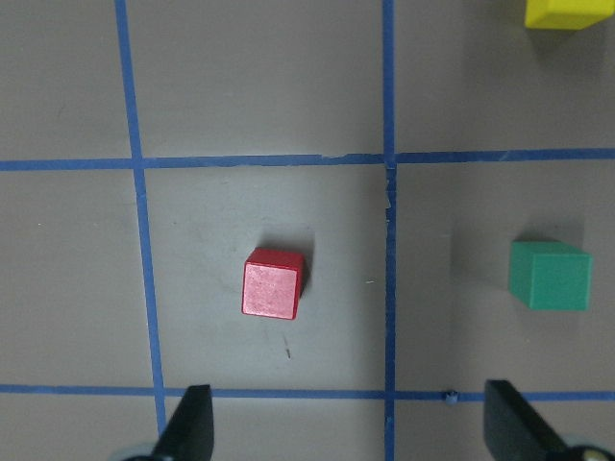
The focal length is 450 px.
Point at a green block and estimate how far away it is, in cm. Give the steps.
Pixel: (550, 271)
Opposite edges: (549, 309), (551, 242)
Size in pixels = √((551 - 549)² + (309 - 242)²) = 67 px
True size ≈ 6.1 cm
Distance = focal length × true size / size in pixels = 450 × 6.1 / 67 = 41.0 cm
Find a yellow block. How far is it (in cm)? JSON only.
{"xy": [571, 16], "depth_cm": 34.5}
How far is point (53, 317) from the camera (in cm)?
45.9
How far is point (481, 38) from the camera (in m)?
0.388
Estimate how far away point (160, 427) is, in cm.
47.8
